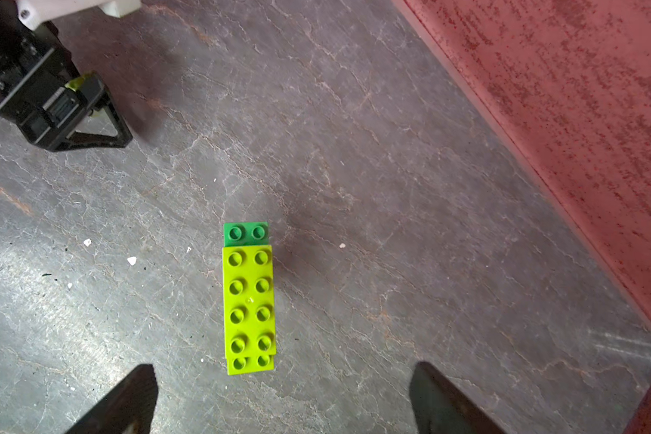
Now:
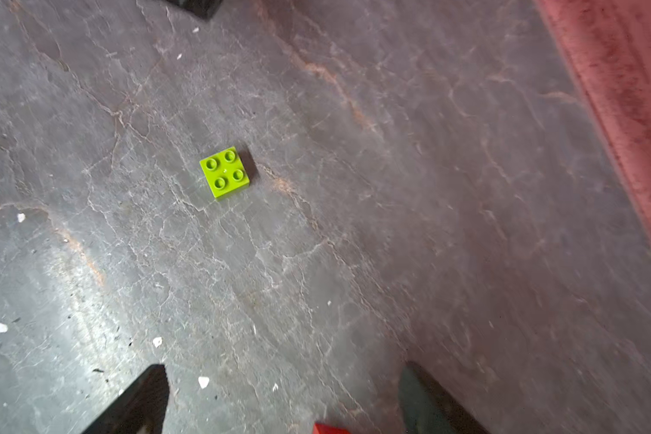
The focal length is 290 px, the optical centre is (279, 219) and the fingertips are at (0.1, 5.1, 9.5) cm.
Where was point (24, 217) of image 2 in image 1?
out of view
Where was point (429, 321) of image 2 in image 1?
[295, 173]
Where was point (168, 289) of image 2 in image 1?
[85, 203]
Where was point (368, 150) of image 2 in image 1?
[217, 61]
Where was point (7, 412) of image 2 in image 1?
out of view
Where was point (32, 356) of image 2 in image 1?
out of view
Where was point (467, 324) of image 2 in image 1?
[324, 167]
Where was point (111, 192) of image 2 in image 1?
[16, 143]
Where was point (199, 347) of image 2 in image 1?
[121, 237]
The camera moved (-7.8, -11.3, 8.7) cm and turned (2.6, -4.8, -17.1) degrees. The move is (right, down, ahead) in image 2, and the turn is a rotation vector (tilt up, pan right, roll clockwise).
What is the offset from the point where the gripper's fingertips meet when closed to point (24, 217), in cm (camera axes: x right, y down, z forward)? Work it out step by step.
Match in image 1: out of view, so can't triangulate
Depth ≈ 23.3 cm
Right of the camera = (x - centre x) * depth / focal length = (24 - 279) * 23.3 / 290 = -20.5 cm
Down from the camera = (y - centre y) * depth / focal length = (217 - 219) * 23.3 / 290 = -0.2 cm
Offset = (right, down, depth) - fingertips = (-20.5, -0.2, 23.3) - (0.1, 5.1, 9.5) = (-20.6, -5.3, 13.8) cm
Between the fingers? no
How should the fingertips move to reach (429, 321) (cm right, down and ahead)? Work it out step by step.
Match in image 1: (295, 173)
Lens distortion: small, but non-square pixels can throw off triangulation
Depth ≈ 26.9 cm
Right of the camera ≈ 13.9 cm
Down from the camera ≈ 8.9 cm
Offset = (right, down, depth) - fingertips = (13.9, 8.9, 26.9) - (0.1, 5.1, 9.5) = (13.8, 3.8, 17.4) cm
Between the fingers? no
